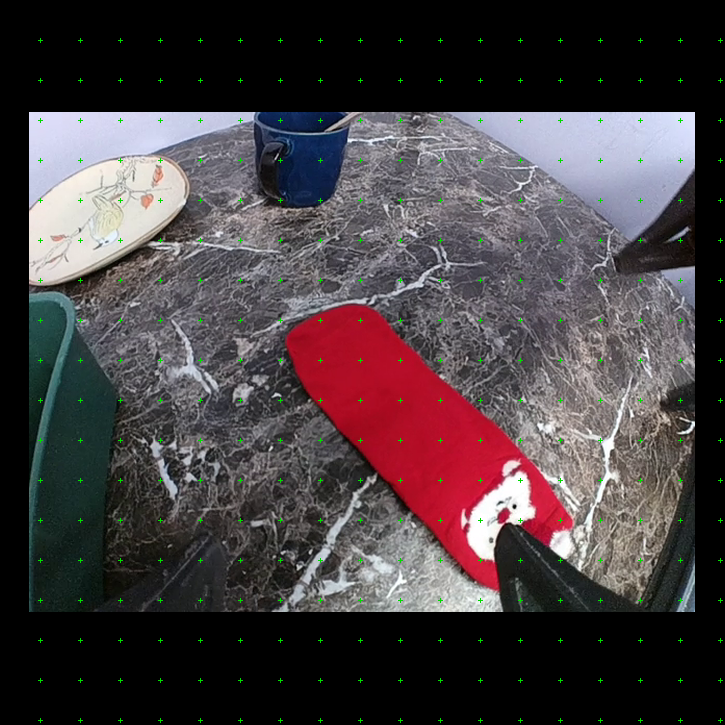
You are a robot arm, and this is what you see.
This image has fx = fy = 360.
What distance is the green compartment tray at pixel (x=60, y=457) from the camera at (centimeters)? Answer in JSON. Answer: {"answer_cm": 12.1}
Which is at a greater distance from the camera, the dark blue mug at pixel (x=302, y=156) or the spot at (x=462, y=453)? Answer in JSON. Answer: {"answer": "dark blue mug at pixel (x=302, y=156)"}
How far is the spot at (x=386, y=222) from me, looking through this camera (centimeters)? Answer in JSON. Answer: {"answer_cm": 33.4}
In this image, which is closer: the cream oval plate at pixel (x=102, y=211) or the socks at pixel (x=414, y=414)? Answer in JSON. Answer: {"answer": "socks"}
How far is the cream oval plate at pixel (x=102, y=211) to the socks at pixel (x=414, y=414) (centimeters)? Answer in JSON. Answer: {"answer_cm": 35.0}
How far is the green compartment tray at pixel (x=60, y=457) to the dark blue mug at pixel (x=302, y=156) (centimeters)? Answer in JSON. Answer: {"answer_cm": 28.0}
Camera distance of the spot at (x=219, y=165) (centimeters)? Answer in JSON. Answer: {"answer_cm": 35.5}
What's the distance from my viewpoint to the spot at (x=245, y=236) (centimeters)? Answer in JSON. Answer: {"answer_cm": 29.5}
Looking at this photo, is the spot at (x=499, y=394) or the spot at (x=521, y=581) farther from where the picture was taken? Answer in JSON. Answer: {"answer": "spot at (x=499, y=394)"}
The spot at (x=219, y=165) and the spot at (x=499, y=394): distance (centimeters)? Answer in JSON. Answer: {"answer_cm": 38.2}
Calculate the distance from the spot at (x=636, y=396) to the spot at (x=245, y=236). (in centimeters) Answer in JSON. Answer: {"answer_cm": 40.4}
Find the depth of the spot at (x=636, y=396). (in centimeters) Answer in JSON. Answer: {"answer_cm": 27.7}
